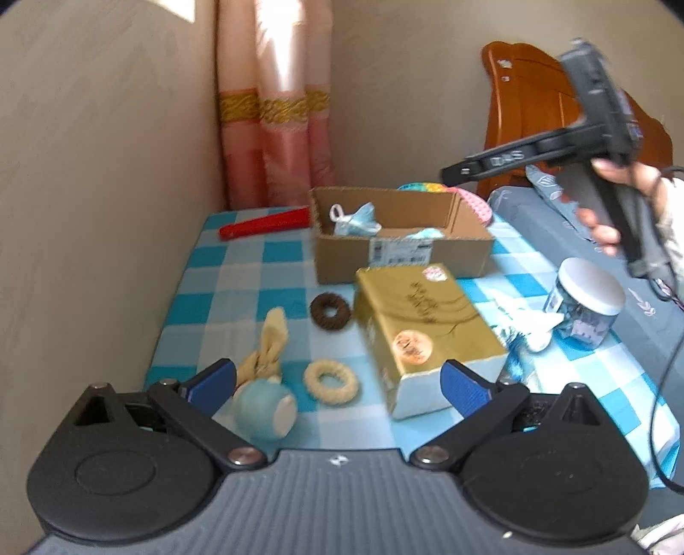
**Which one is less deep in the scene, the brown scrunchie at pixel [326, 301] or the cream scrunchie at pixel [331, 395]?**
The cream scrunchie.

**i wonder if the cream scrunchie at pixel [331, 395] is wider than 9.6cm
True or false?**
False

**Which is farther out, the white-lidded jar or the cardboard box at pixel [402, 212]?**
Looks like the cardboard box.

